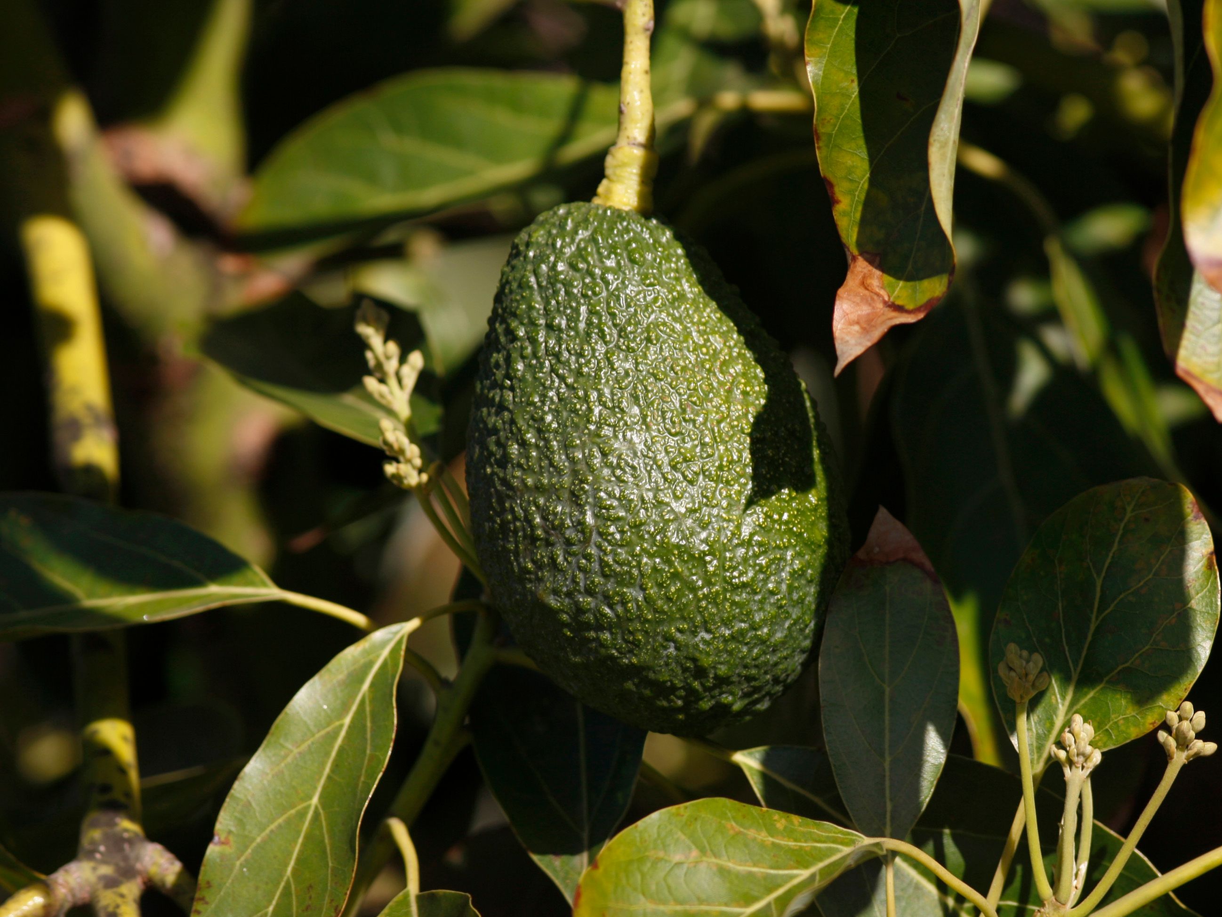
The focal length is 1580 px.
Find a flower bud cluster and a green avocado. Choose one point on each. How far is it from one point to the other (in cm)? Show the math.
Flower bud cluster: pixel (391, 394), depth ≈ 33.2 cm
Green avocado: pixel (648, 475), depth ≈ 28.8 cm
Difference across the image ≈ 5.8 cm
Depth difference = 33.2 - 28.8 = 4.4 cm
Distance = √(difference across the image² + depth difference²) = √(5.8² + 4.4²) = 7.3 cm
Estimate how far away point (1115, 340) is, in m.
0.405
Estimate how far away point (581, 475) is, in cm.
28.9
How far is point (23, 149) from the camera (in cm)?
42.4
